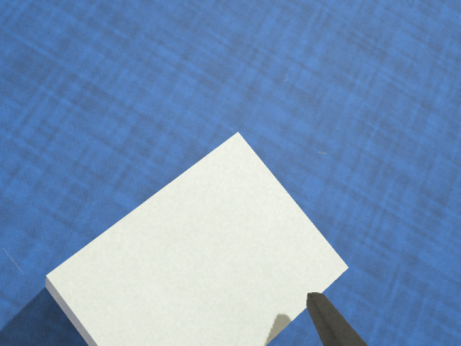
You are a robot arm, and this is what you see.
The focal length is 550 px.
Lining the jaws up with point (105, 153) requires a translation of 1 cm left and 2 cm up.
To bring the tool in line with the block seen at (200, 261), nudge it right.
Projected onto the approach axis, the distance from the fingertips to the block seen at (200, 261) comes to 1 cm.
